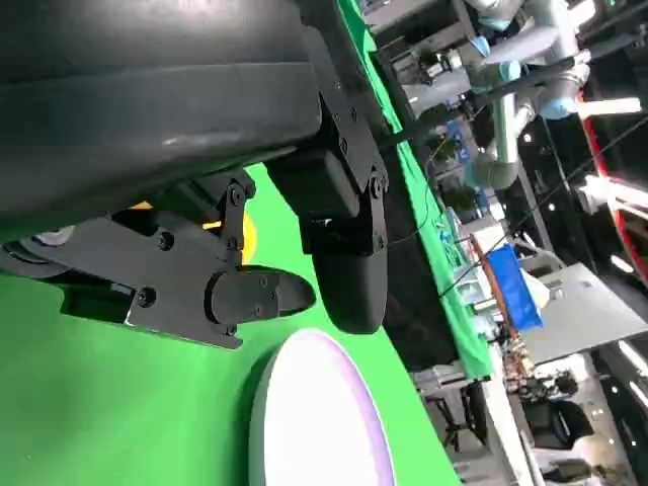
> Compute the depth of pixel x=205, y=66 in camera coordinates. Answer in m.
0.067 meters
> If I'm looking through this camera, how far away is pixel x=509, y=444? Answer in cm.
112.8 centimeters
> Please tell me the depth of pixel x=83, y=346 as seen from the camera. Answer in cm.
16.8 centimeters
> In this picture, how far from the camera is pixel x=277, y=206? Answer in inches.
16.6 inches
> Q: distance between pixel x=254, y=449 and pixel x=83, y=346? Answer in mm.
103 millimeters
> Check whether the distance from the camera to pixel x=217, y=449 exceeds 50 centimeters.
Nope
